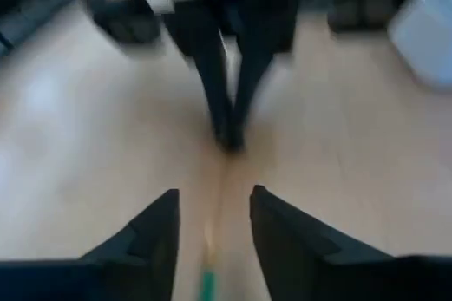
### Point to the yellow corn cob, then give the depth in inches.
can't see any yellow corn cob

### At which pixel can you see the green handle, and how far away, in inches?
[207, 282], 5 inches

